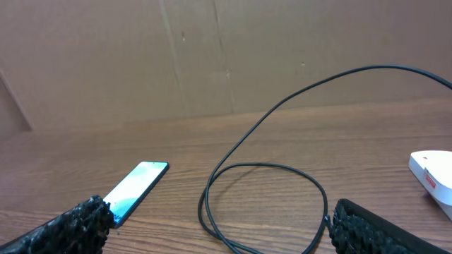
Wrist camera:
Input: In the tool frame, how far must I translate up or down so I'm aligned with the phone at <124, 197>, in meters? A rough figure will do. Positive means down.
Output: 0.20
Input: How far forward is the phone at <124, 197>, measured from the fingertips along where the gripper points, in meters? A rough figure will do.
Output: 0.23
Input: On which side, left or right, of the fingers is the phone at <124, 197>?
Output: left
